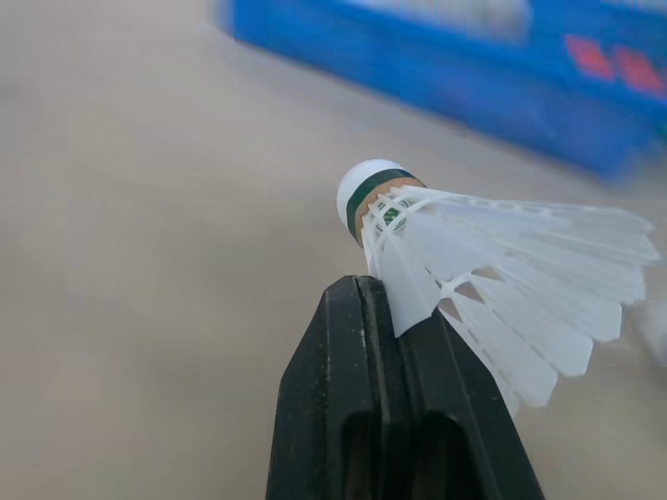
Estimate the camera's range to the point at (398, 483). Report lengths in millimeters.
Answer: 62
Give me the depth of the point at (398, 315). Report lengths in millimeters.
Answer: 71
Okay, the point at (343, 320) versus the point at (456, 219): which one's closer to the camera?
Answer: point at (343, 320)
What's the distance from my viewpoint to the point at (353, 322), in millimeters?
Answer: 68
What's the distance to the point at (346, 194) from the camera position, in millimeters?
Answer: 123
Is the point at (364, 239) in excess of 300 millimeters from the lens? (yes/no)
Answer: no
